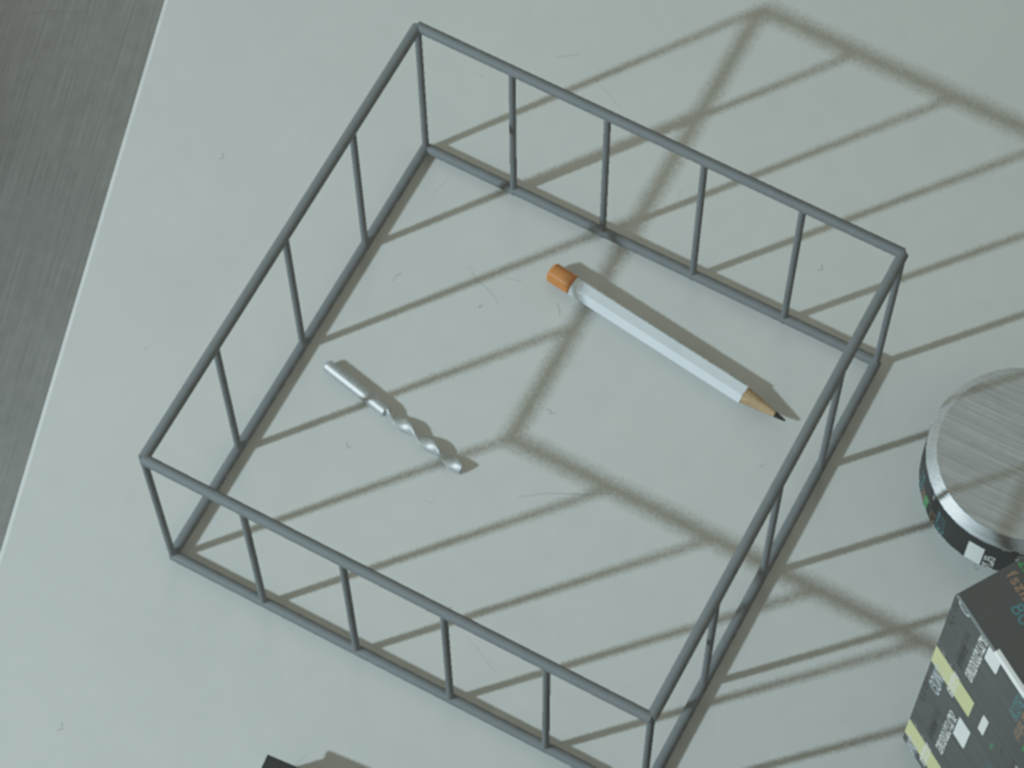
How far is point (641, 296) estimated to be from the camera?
1.367 m

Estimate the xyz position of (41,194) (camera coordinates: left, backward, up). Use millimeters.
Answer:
(351, -2279, 141)

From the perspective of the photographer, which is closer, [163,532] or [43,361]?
[163,532]

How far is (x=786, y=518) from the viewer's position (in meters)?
1.319

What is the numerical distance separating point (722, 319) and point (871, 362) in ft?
0.226

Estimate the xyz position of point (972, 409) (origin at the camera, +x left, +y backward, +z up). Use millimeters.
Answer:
(-197, -1305, -11)

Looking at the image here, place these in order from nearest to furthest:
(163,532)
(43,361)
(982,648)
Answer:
(982,648) < (163,532) < (43,361)

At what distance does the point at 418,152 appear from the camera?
1.391 meters

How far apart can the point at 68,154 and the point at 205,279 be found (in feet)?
3.116

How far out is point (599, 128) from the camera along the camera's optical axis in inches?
55.17

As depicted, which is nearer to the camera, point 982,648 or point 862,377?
point 982,648

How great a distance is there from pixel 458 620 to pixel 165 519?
158 millimetres

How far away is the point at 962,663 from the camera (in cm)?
115.4

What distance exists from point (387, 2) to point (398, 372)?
0.190 meters

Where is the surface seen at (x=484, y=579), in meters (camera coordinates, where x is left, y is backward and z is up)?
(0.012, -1.313, -0.084)

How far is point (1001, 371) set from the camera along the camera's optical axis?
1315mm

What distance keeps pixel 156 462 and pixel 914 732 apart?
1.085 feet

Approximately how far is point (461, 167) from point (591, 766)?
28.8cm

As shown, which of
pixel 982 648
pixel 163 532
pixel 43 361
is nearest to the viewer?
pixel 982 648

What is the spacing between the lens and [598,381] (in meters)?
1.350

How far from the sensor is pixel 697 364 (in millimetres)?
1344

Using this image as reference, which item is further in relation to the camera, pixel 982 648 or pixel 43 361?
pixel 43 361

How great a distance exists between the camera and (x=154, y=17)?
92.13 inches
